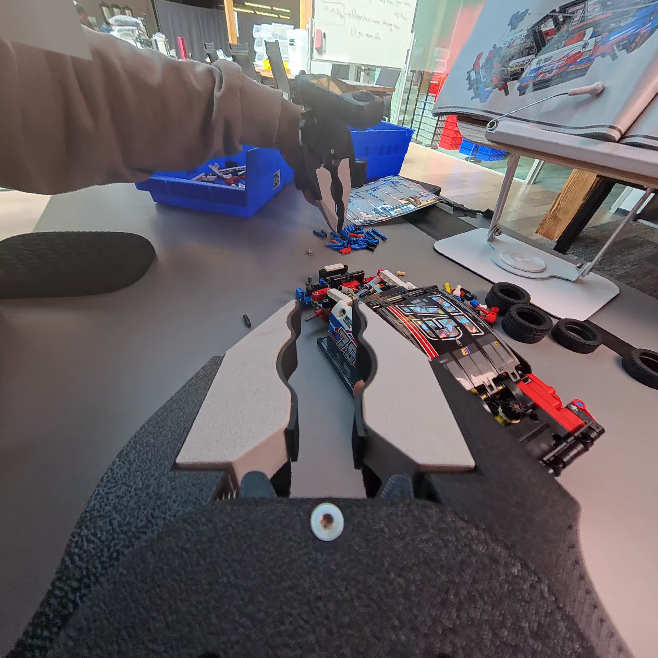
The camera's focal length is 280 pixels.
Give an estimate of the distance between the spot at pixel x=124, y=148 and the spot at pixel x=131, y=64.
A: 3.1 in B: 1.4 in
Answer: A
From where the camera stands, is the spot at pixel x=131, y=64 or the spot at pixel x=337, y=134 closer?
A: the spot at pixel x=337, y=134 B: the spot at pixel x=131, y=64
Answer: B
What's farther from the viewpoint: the spot at pixel x=409, y=139 or the spot at pixel x=485, y=354?
A: the spot at pixel x=485, y=354 B: the spot at pixel x=409, y=139
Answer: B
Identify whichever of the spot at pixel x=569, y=220 and the spot at pixel x=124, y=148 lies farther from the camera.
A: the spot at pixel x=569, y=220 B: the spot at pixel x=124, y=148
Answer: A
What's the z-distance of the spot at pixel x=247, y=236 from the camera?
A: 29.9 in B: 17.2 in
Answer: B
Tell me how far it is between the spot at pixel x=409, y=139 and the spot at pixel x=247, y=236.
A: 21.0 in B: 31.8 in
Answer: A
Kindly provide the distance between the spot at pixel x=337, y=134 and the spot at pixel x=569, y=220.
A: 196.8 in B: 47.8 in C: 97.0 in D: 399.1 in
Answer: C
